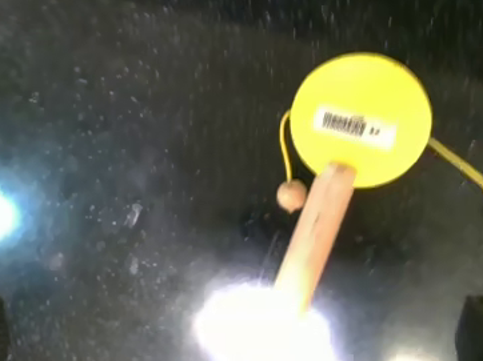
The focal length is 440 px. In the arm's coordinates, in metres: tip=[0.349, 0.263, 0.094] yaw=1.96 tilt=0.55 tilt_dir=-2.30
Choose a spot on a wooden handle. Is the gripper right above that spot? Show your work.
Wooden handle: pixel (318, 235)
Where the gripper would land: (255, 246)
Gap right in the picture ≈ 0.024 m
Gap up in the picture ≈ 0.009 m
Picture right, in the arm's axes = (cos(yaw), sin(yaw)) = (cos(1.96), sin(1.96)) = (-0.379, 0.925)
Picture up, in the arm's axes = (-sin(yaw), cos(yaw)) = (-0.925, -0.379)
Move = gap right · picture right + gap up · picture up = 0.024 · (-0.379, 0.925) + 0.009 · (-0.925, -0.379) = (-0.017, 0.019) m
Target = tip + move = (0.349, 0.263) + (-0.017, 0.019) = (0.332, 0.282) m
Distance to move = √((-0.017)² + 0.019²) = 0.025 m
Lined up (within 0.02 m)? 0.025 ≥ 0.02, so no
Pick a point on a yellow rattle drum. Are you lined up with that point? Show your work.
Yellow rattle drum: pixel (362, 121)
Where the gripper would land: (255, 246)
Gap right in the picture ≈ 0.039 m
Gap up in the picture ≈ 0.050 m
Picture right, in the arm's axes = (cos(yaw), sin(yaw)) = (cos(1.96), sin(1.96)) = (-0.379, 0.925)
Picture up, in the arm's axes = (-sin(yaw), cos(yaw)) = (-0.925, -0.379)
Move = gap right · picture right + gap up · picture up = 0.039 · (-0.379, 0.925) + 0.050 · (-0.925, -0.379) = (-0.061, 0.017) m
Target = tip + move = (0.349, 0.263) + (-0.061, 0.017) = (0.288, 0.280) m
Distance to move = √((-0.061)² + 0.017²) = 0.063 m
Lined up (within 0.02 m)? 0.063 ≥ 0.02, so no
